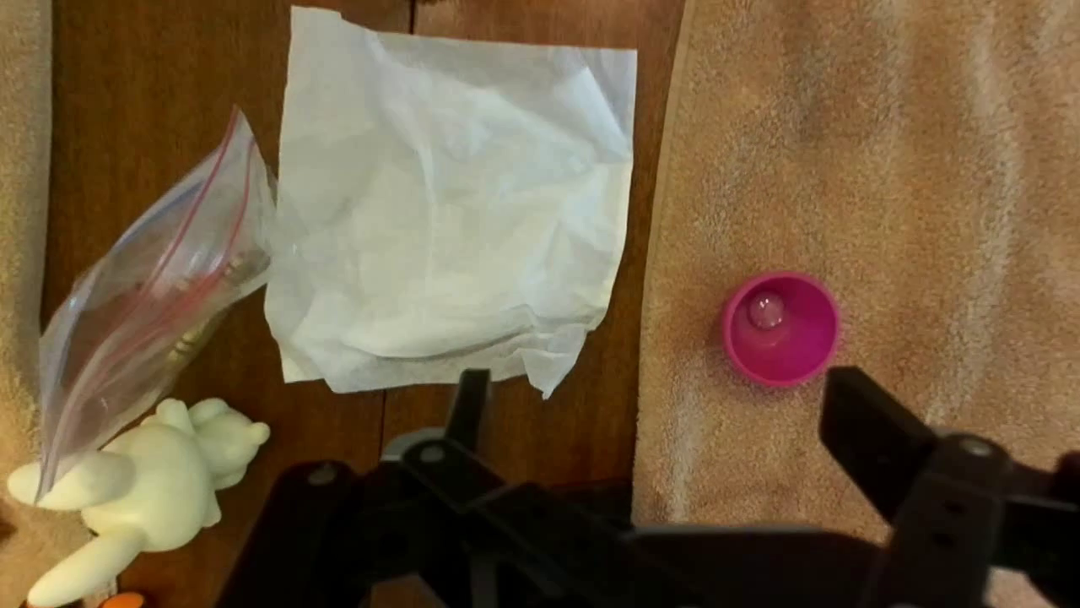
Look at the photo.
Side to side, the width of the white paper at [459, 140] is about 19.0 cm.
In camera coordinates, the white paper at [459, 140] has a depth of 31.3 cm.
